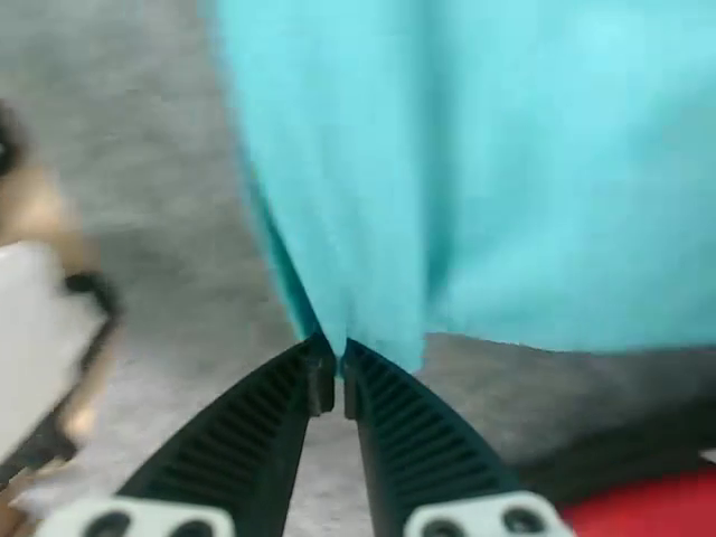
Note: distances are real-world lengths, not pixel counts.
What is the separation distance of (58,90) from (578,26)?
0.129m

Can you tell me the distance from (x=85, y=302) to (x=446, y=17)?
12.8cm

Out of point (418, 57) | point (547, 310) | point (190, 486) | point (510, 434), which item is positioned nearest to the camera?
point (190, 486)

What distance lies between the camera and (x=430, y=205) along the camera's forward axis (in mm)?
130

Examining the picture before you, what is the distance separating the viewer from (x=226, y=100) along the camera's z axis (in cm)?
12.9

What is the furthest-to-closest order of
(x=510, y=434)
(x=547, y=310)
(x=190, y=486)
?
(x=510, y=434) → (x=547, y=310) → (x=190, y=486)

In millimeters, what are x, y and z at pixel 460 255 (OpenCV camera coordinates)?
(25, -4, 135)

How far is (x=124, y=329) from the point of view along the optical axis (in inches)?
6.34

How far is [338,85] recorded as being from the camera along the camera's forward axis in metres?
0.120

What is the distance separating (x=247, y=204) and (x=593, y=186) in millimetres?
90

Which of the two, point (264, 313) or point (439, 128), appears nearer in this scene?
point (439, 128)

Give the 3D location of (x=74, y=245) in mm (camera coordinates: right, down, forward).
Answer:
(-88, -7, 151)

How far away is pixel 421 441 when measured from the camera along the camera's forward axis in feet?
0.309

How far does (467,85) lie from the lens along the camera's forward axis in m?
0.118

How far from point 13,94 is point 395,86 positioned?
0.101m

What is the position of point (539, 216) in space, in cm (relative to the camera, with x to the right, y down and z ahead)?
(4.4, -1.4, 13.0)

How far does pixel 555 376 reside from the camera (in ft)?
0.524

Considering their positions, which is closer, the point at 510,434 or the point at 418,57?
the point at 418,57

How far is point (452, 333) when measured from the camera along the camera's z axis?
0.505ft

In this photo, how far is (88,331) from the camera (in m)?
0.152

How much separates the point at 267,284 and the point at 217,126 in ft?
0.154

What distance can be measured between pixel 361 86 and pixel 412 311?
0.201 ft
